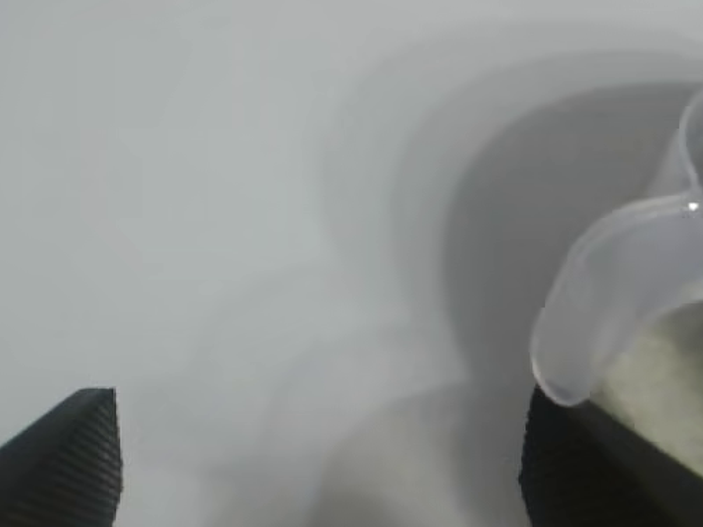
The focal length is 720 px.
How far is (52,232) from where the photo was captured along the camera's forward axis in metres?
0.209

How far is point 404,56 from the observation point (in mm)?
287

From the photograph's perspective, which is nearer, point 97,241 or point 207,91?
point 97,241

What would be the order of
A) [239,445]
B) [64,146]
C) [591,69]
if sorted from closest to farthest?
[239,445], [64,146], [591,69]

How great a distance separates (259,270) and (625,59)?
18.4 centimetres

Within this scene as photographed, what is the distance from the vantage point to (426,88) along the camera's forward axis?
0.902ft

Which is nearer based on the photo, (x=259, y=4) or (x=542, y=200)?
(x=542, y=200)

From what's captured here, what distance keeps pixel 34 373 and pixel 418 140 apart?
14.7 centimetres

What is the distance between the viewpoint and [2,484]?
0.085 metres

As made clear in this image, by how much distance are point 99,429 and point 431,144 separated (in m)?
0.174

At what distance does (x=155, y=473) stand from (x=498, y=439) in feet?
0.280

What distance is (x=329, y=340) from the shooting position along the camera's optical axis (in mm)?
198

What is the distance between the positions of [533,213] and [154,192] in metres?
0.123

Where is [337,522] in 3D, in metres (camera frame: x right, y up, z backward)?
(-0.003, -0.060, -0.166)

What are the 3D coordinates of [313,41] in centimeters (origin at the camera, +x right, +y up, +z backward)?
(-1.5, 8.9, -28.8)

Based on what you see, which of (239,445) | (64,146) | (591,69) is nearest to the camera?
(239,445)

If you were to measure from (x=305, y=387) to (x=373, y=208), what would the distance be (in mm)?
70

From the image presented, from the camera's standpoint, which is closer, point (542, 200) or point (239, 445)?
point (239, 445)

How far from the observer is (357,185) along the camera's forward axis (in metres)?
0.238

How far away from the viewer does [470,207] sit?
23.6 cm

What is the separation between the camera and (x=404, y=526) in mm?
168

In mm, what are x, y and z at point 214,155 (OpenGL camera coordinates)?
(-46, 36, -239)

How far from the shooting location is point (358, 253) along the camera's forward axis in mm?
219
